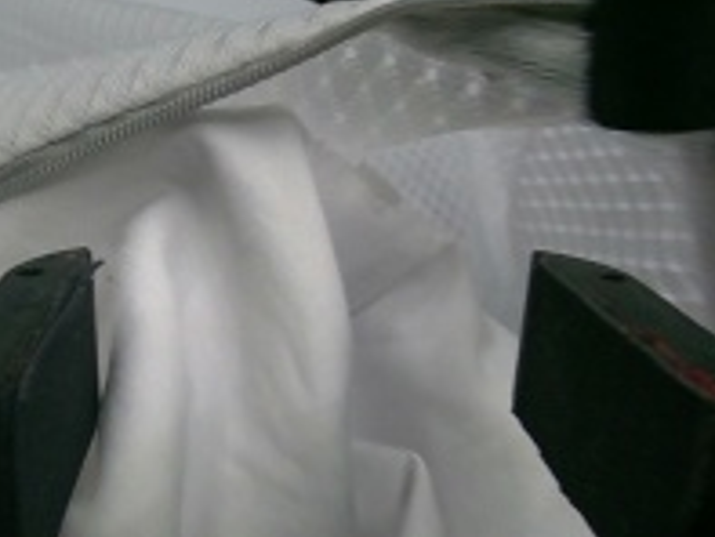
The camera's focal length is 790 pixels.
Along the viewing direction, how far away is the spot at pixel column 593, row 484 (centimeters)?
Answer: Roughly 8.8 centimeters.
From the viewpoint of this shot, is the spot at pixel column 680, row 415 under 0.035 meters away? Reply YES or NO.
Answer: NO.
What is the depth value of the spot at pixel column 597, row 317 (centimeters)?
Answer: Roughly 8.8 centimeters.
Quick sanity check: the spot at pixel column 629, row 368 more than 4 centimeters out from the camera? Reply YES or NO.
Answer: YES.
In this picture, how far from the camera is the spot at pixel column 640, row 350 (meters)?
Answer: Roughly 0.081 meters.
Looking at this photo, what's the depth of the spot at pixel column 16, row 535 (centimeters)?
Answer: Roughly 6.8 centimeters.
